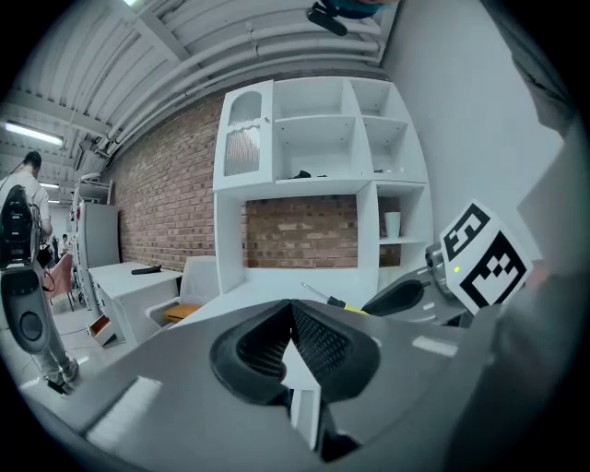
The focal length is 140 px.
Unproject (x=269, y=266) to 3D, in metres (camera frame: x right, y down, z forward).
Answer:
(-0.165, 0.213, 0.915)

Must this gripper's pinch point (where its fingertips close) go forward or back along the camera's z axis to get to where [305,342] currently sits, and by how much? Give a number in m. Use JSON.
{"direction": "back", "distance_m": 0.023}

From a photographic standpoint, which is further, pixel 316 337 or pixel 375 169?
pixel 375 169

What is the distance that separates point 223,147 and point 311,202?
58.4cm

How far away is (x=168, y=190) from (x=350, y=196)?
5.188 feet

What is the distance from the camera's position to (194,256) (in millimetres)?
985

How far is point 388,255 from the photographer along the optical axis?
0.81 m

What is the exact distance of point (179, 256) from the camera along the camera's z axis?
1.02 meters

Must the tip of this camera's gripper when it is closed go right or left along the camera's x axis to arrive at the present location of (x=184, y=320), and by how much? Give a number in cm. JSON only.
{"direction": "left", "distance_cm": 40.1}

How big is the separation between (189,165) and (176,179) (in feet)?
0.62

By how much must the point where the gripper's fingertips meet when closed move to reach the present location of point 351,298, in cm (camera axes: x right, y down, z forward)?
(25.0, 23.0, 45.7)

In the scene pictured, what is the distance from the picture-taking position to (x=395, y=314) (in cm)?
12.5

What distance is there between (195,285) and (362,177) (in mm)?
1242

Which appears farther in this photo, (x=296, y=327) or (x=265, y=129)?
(x=265, y=129)

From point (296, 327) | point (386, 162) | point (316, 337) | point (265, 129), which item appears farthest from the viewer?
point (386, 162)

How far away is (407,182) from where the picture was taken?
49.0 centimetres

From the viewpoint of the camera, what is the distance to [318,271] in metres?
0.79

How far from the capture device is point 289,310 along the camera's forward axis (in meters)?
0.10

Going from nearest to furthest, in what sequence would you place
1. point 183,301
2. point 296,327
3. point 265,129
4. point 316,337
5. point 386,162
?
point 316,337
point 296,327
point 265,129
point 386,162
point 183,301

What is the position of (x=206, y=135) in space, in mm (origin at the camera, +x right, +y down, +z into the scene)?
(-783, -886, 956)

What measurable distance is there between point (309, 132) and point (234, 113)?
425 millimetres

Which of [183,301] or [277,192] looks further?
[183,301]

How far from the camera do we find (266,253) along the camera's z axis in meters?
0.91

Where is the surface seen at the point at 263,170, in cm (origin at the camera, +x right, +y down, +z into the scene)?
(-13.2, -27.8, 55.2)

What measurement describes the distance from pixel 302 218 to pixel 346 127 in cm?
57.9

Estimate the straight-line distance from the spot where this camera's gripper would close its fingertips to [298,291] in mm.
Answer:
623

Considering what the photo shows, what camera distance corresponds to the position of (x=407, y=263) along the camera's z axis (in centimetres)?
64.6
